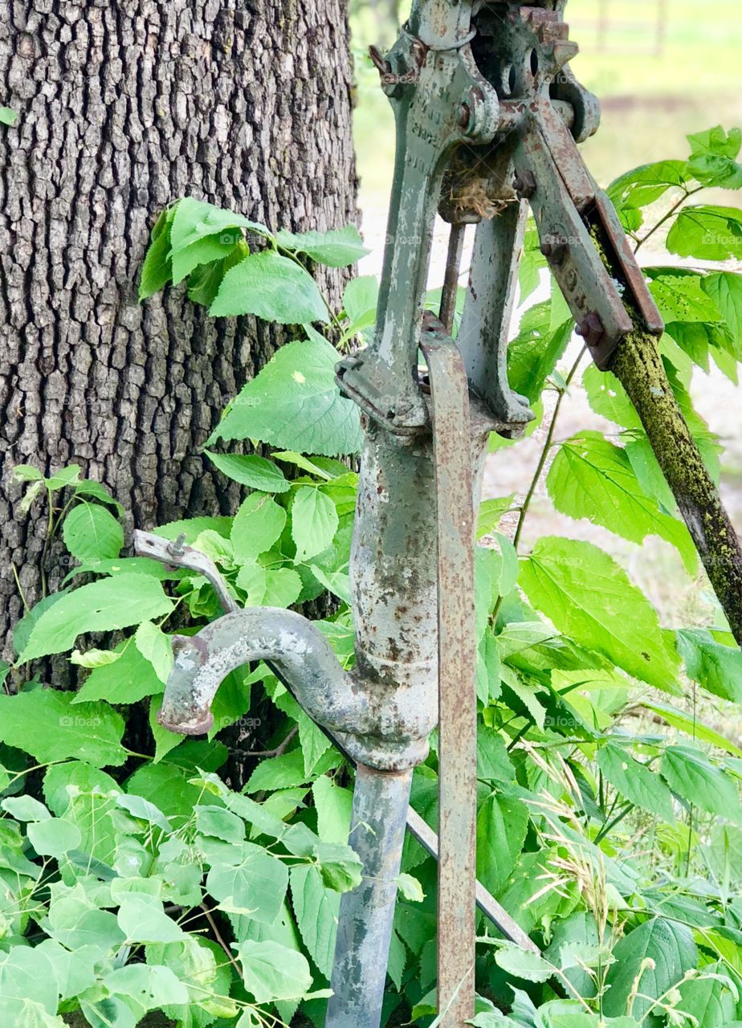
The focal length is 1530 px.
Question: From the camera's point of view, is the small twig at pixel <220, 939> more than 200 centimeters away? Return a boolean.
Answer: False

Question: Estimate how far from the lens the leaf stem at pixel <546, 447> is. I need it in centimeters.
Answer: Roughly 158.7 centimeters from the viewpoint.

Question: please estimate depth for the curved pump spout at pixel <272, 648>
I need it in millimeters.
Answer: I'd say 1222 millimeters.

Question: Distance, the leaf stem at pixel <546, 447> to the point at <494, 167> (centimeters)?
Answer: My estimate is 47.3 centimeters.

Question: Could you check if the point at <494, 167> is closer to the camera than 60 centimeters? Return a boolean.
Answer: False

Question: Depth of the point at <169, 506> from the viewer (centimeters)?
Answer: I'd say 168.0 centimeters.

